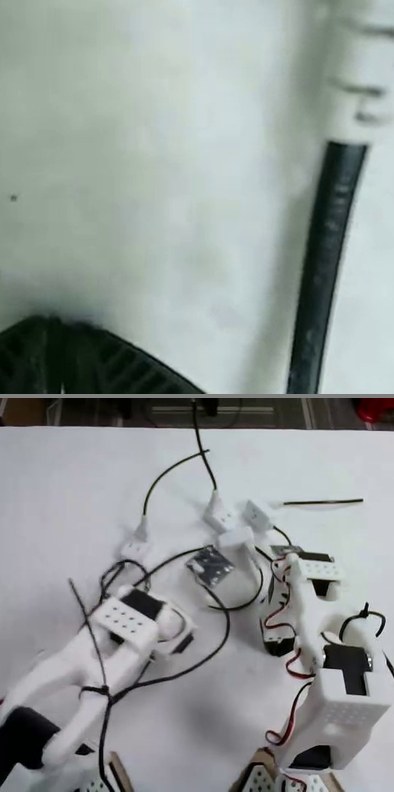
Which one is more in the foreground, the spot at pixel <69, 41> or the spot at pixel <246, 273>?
The spot at pixel <69, 41>
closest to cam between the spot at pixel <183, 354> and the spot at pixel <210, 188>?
The spot at pixel <210, 188>
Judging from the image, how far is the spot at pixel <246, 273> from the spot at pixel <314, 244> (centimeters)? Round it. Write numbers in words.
Two centimetres
